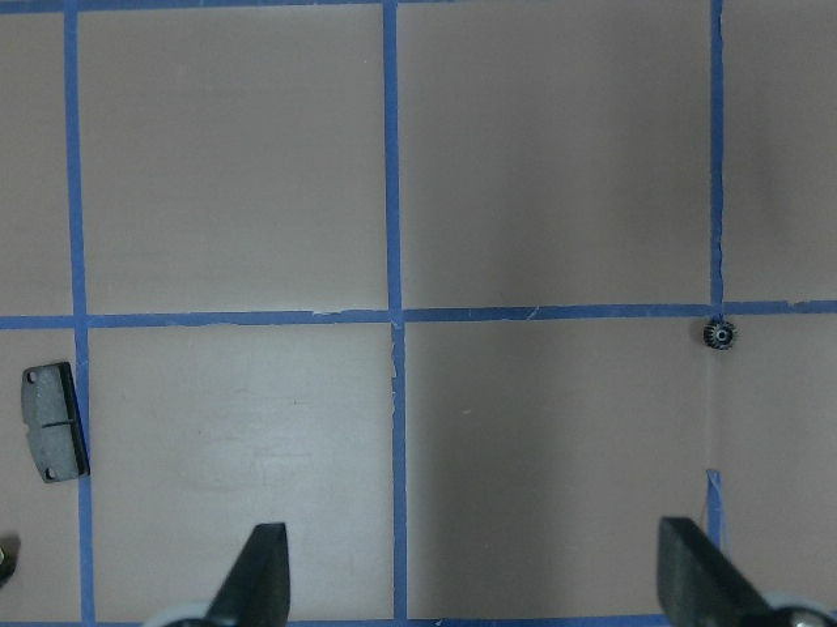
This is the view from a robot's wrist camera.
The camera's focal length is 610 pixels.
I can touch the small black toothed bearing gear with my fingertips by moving 20.8cm right, 1.2cm up and 29.9cm forward.
